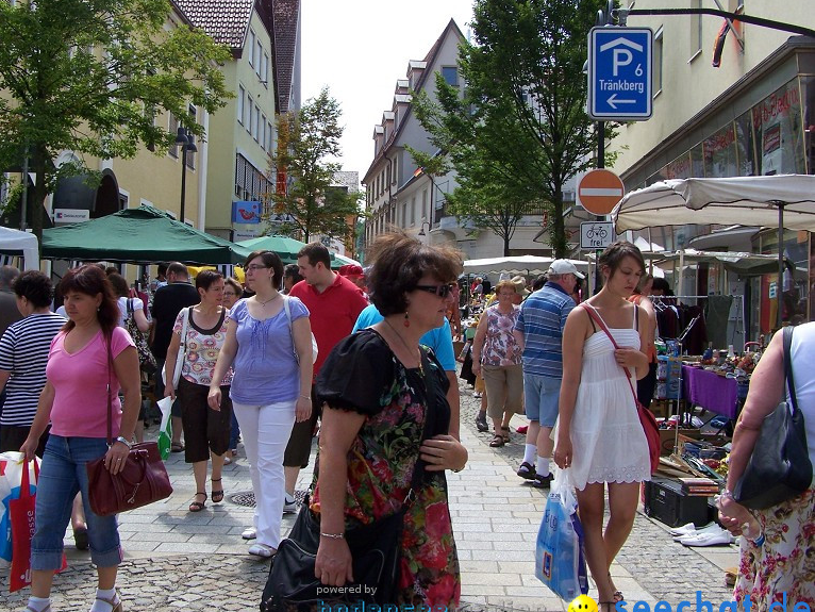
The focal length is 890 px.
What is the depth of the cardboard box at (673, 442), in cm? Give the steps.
Endpoints: (660, 437), (693, 437)
True span ≈ 31.4 cm
Apparent span = 693 − 660 = 33 px
Distance from the camera = focal length × true span / apparent span = 890 × 31.4 / 33 = 846.8 cm
